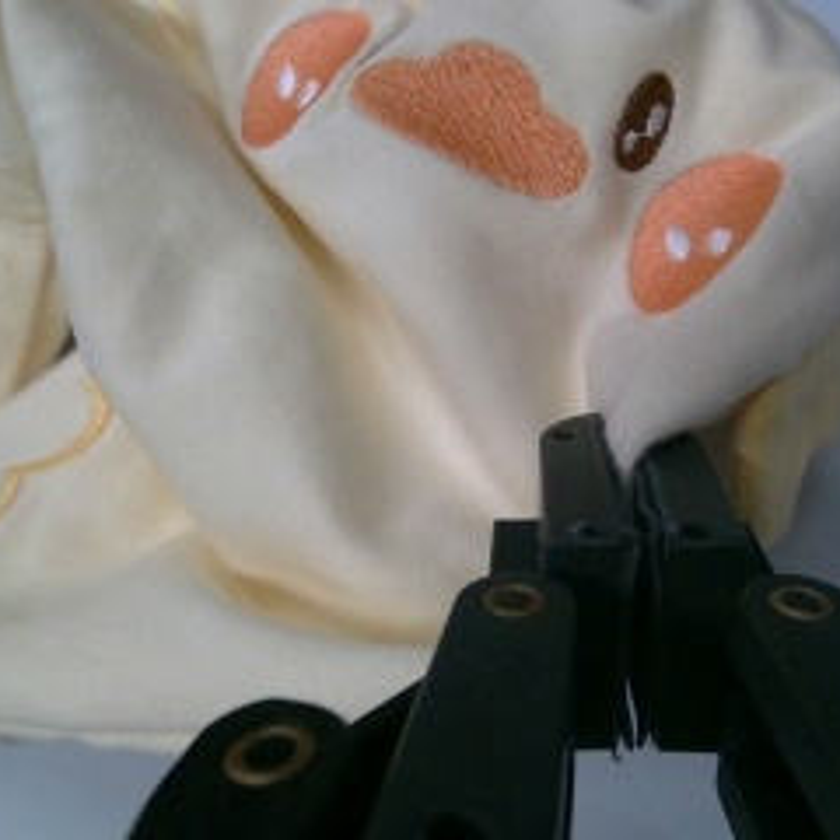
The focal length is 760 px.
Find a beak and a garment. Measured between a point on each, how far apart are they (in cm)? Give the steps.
Beak: pixel (474, 117), depth ≈ 11.6 cm
Garment: pixel (323, 390), depth ≈ 13.5 cm
Offset in the image plane ≈ 5.0 cm
Depth offset = 13.5 - 11.6 = 1.9 cm
Distance = sqrt(offset in the image plane^2 + depth offset^2) = sqrt(5.0^2 + 1.9^2) = 5.3 cm
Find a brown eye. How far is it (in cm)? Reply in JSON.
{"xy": [642, 120], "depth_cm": 10.7}
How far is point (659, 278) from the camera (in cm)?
9.6
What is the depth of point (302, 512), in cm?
12.6
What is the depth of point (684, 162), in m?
0.103
